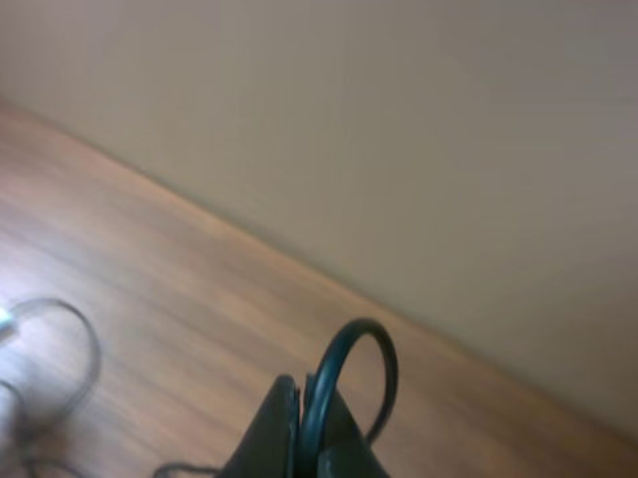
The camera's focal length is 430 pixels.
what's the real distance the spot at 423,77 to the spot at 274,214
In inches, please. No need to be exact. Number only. 14
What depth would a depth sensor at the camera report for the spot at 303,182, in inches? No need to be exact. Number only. 28
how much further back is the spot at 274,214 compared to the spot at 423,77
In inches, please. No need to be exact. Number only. 9
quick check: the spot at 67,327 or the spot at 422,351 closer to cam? spot at 67,327
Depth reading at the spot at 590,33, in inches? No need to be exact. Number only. 18
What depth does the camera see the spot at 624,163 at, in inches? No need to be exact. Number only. 21
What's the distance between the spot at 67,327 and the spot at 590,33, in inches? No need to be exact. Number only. 29
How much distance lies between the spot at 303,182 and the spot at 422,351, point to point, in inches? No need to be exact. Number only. 14
